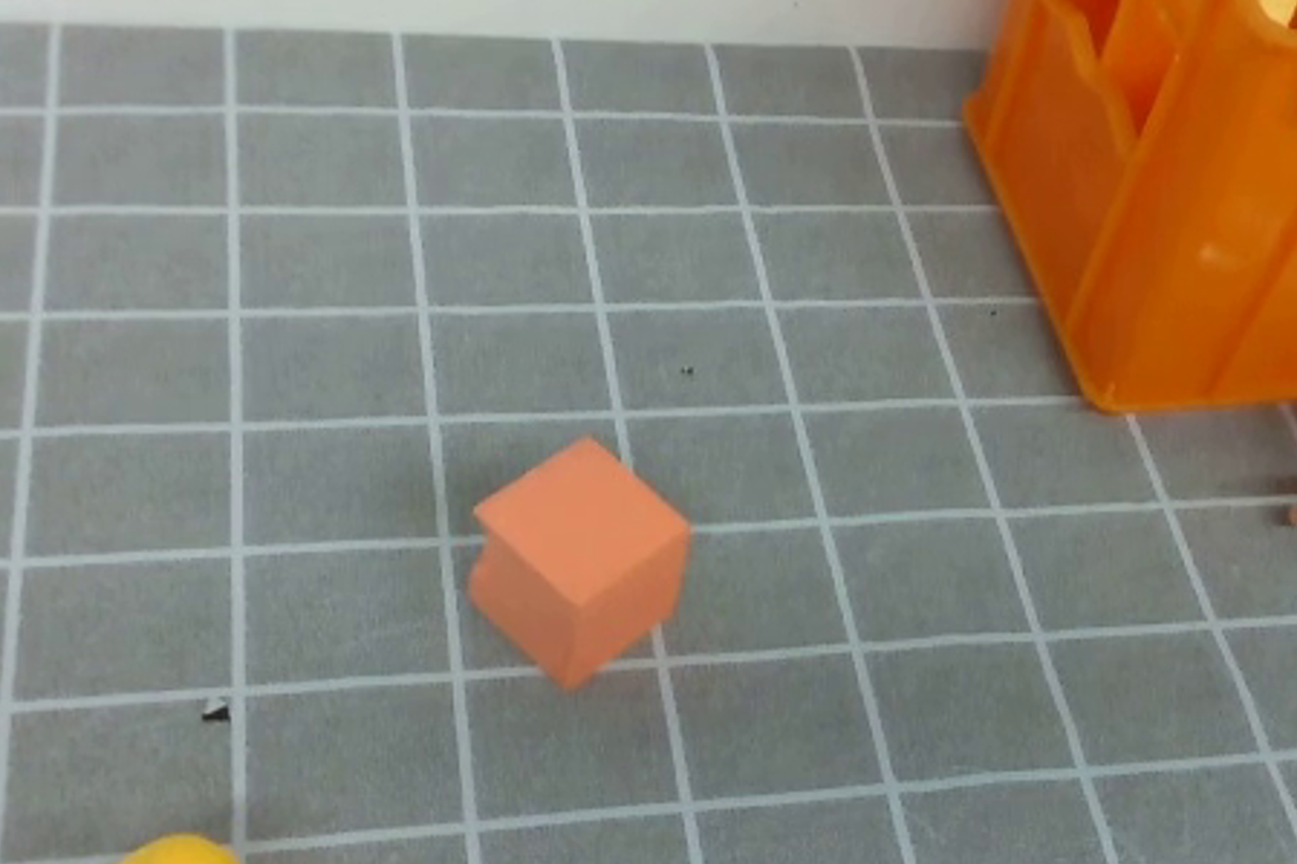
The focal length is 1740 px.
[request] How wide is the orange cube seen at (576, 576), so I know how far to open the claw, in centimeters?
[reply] 4.9
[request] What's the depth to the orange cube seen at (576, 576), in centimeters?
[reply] 38.6
